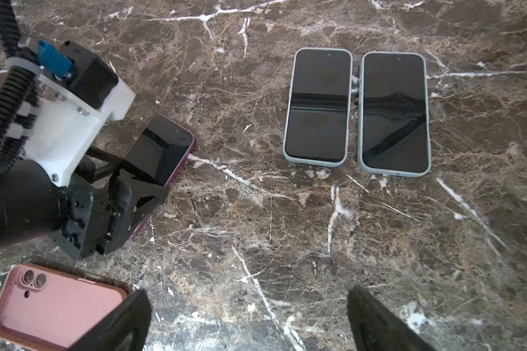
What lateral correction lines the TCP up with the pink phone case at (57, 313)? 21.9 cm left
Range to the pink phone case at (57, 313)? 23.5 cm
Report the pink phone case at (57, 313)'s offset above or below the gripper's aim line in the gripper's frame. 14.4 cm down
